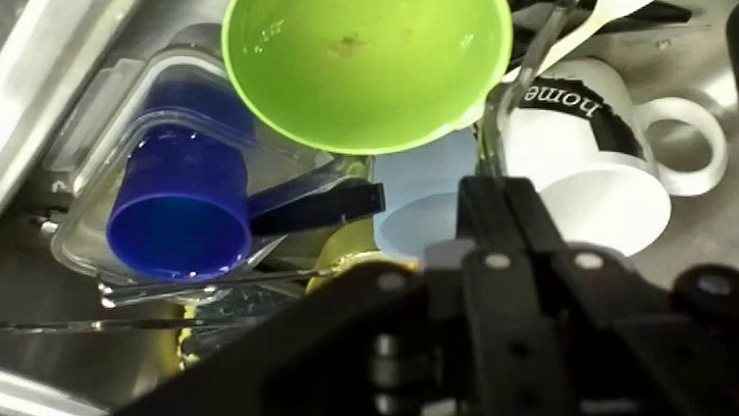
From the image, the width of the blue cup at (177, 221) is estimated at 6.9 centimetres.
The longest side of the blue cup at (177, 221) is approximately 12.1 centimetres.
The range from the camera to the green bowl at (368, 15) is 41.1 centimetres.
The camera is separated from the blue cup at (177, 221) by 45.2 centimetres.
